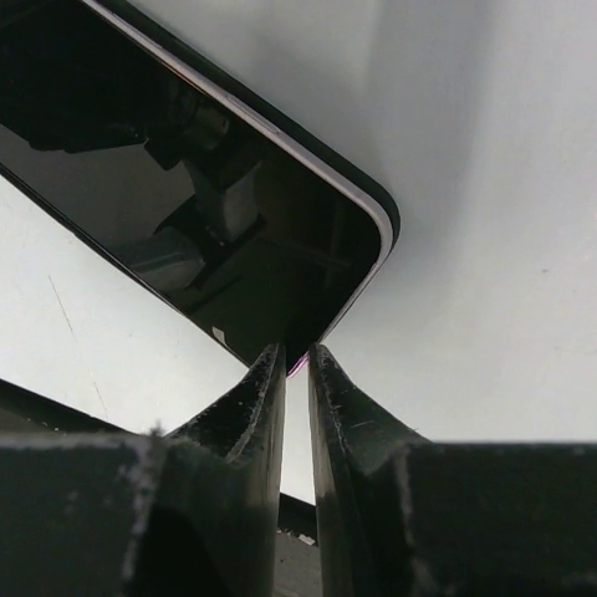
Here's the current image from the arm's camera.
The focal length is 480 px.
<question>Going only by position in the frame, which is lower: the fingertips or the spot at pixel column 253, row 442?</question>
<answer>the spot at pixel column 253, row 442</answer>
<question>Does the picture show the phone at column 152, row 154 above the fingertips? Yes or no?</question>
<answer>yes</answer>
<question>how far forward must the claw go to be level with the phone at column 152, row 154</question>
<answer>~48 millimeters</answer>
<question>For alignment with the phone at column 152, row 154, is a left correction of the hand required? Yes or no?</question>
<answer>yes</answer>
